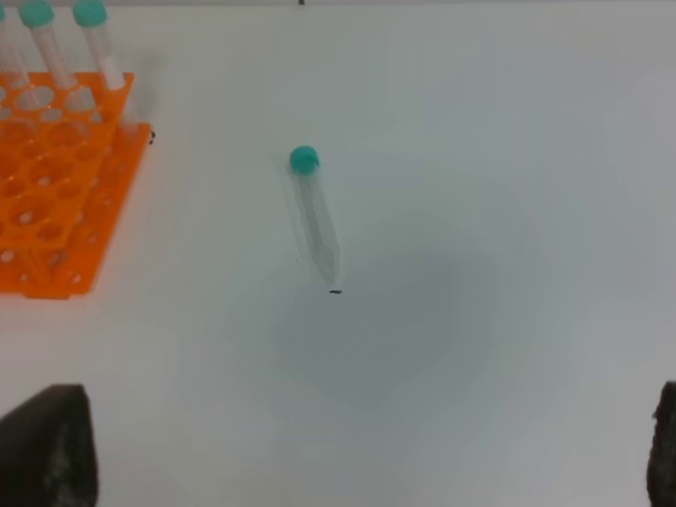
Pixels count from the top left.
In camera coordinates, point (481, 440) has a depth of 40.4 centimetres.
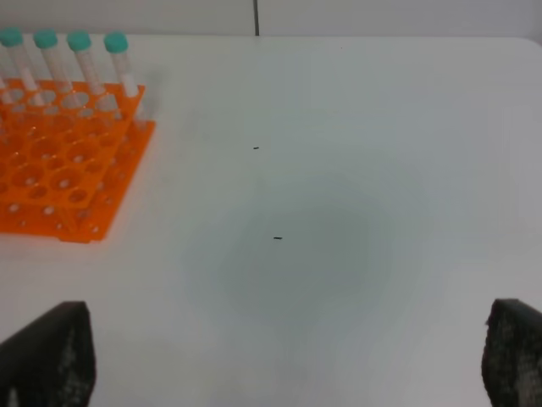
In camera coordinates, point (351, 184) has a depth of 51.8 centimetres.
